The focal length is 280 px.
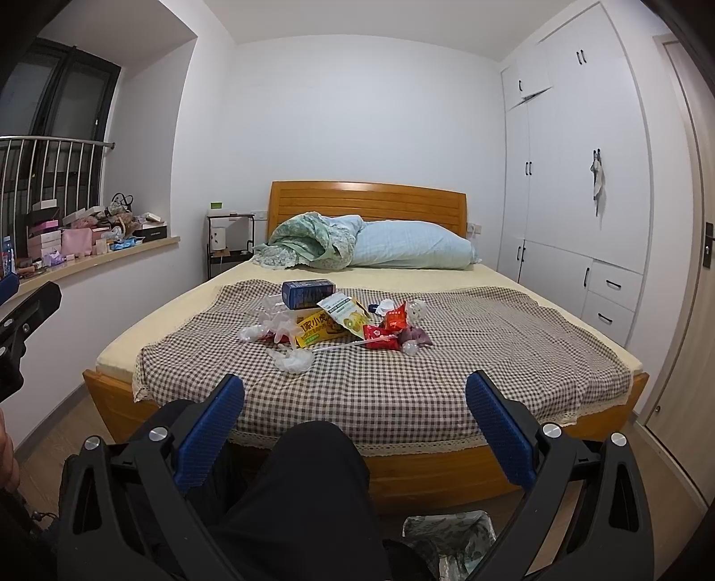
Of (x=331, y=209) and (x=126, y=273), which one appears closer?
(x=126, y=273)

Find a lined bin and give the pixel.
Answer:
[452,539]

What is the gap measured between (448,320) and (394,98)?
2222 mm

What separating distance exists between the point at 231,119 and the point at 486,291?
8.292ft

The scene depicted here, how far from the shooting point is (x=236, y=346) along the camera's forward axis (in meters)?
0.610

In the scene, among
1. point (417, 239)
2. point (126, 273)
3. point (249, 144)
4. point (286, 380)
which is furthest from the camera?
point (249, 144)

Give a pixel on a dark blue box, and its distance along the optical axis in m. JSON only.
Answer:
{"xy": [309, 288], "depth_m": 0.683}

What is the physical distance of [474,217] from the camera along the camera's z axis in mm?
2376

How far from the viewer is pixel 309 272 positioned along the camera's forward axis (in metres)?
1.450

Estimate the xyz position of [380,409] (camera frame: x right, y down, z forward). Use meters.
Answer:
(0.045, 0.199, 0.454)

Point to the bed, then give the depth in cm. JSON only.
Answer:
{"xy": [447, 371], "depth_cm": 56.8}

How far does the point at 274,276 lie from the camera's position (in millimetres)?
1333

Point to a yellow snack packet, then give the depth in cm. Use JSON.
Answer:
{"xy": [320, 333], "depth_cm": 65.6}

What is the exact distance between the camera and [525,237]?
1.987 m

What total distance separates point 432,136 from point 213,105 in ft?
6.574

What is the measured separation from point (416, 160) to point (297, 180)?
3.533 ft

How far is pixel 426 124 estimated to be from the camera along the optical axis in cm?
210.4

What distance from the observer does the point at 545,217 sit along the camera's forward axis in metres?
1.671

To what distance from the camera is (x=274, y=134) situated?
6.779 feet

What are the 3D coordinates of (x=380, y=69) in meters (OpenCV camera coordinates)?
(0.249, -2.138, 1.920)

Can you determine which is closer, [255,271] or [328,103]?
[255,271]
